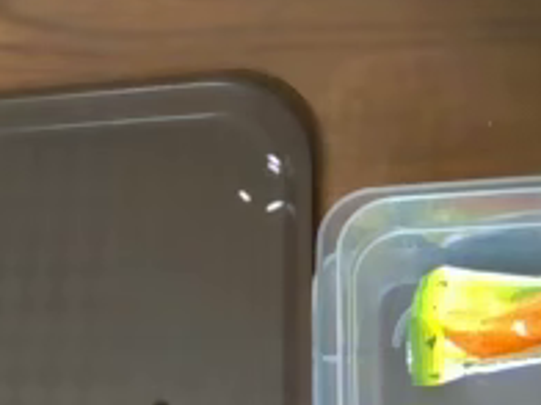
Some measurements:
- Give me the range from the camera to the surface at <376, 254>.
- It's 40.2 centimeters away.
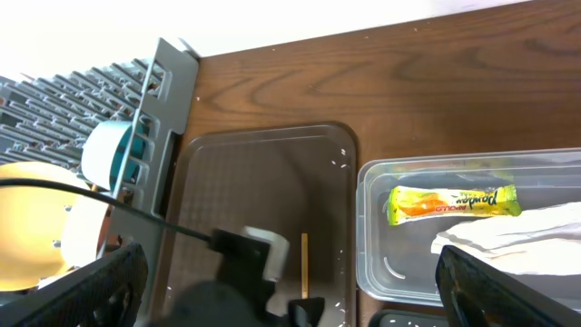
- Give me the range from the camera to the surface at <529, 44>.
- It's 38.2 centimeters away.
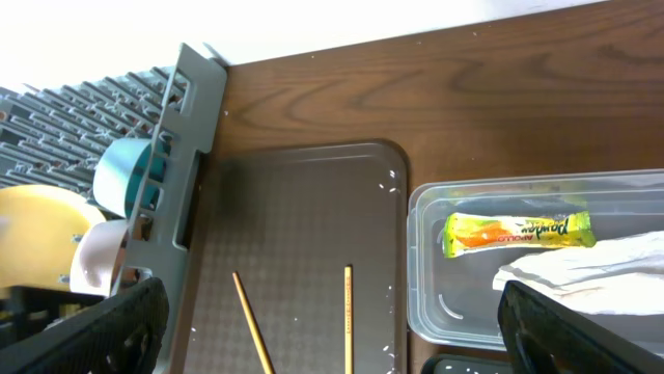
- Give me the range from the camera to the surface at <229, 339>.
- It's 42.0 centimeters away.
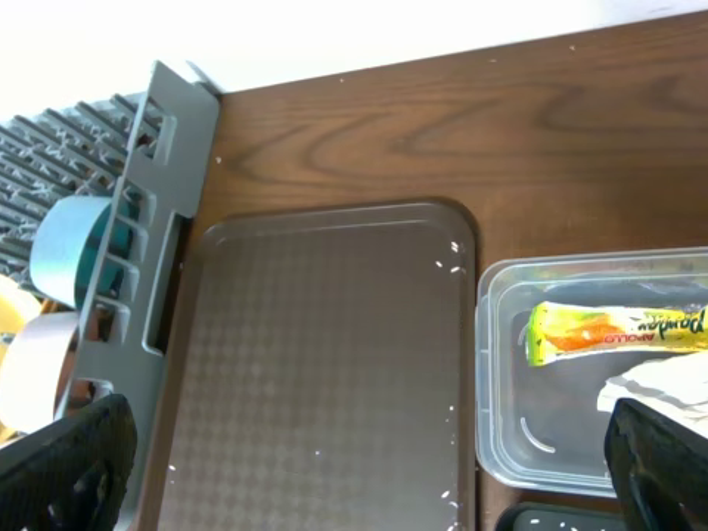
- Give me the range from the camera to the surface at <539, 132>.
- It's 42.5 centimeters away.
